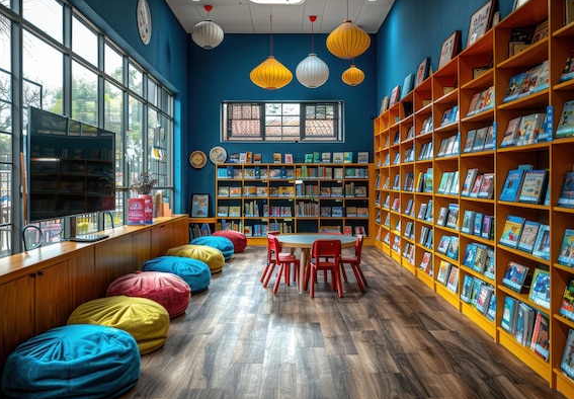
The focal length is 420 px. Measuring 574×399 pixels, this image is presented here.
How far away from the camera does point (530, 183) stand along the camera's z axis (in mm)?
3092

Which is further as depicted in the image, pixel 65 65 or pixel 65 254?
pixel 65 65

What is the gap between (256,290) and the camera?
525 centimetres

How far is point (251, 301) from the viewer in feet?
15.6

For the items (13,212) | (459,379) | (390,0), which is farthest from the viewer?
(390,0)

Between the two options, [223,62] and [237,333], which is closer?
[237,333]

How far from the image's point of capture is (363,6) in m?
7.93

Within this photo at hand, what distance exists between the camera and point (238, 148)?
9.47 metres

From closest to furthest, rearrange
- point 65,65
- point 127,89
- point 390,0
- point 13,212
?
point 13,212 < point 65,65 < point 127,89 < point 390,0

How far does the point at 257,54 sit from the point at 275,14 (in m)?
1.26

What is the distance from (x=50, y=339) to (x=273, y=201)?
22.7 ft

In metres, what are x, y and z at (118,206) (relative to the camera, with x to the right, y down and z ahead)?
(-2.33, 0.09, 5.85)

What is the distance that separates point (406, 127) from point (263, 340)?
4.53 meters

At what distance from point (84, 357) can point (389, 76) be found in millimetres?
7506

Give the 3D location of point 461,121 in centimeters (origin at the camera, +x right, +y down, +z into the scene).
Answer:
(180, -81, 430)

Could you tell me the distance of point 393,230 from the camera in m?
7.38

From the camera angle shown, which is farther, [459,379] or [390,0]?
[390,0]

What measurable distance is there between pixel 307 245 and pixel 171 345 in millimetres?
2078

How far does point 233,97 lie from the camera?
371 inches

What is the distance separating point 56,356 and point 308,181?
23.5 ft

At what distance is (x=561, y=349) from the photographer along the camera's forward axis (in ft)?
8.73

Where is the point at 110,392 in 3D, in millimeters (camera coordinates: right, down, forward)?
(-1042, 1141, 2513)

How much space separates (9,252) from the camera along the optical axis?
137 inches
